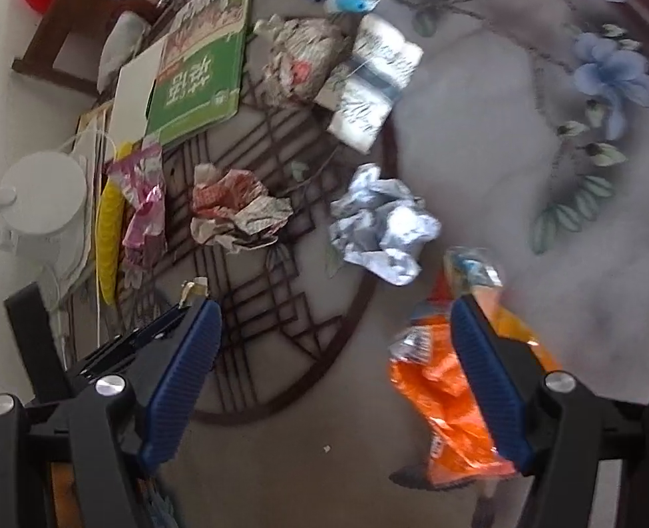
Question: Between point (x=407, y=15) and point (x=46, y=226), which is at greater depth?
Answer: point (x=46, y=226)

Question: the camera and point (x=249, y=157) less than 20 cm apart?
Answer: nope

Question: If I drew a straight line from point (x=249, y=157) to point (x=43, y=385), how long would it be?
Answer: 26.9 cm

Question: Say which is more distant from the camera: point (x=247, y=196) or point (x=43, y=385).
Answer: point (x=247, y=196)

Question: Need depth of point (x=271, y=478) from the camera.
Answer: 30.8 cm

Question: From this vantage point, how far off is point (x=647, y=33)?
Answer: 16.7 cm

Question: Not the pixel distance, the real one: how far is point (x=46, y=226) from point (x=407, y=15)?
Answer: 57.3 cm

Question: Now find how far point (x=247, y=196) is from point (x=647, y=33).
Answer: 32.0 cm

